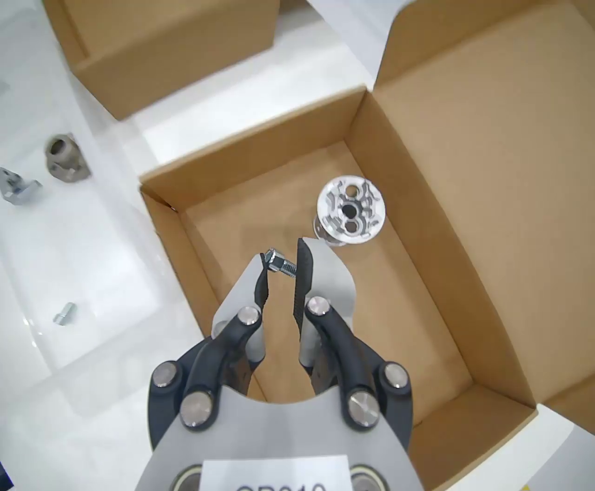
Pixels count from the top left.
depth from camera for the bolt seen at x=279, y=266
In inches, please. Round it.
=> about 5 in
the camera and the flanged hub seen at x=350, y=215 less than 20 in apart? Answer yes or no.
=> yes
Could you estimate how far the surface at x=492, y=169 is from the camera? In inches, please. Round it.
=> about 6 in
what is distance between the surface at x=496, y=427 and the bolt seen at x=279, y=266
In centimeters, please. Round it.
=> about 22 cm
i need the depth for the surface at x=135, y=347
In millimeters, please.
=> about 210 mm
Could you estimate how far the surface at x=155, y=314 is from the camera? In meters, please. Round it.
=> about 0.22 m
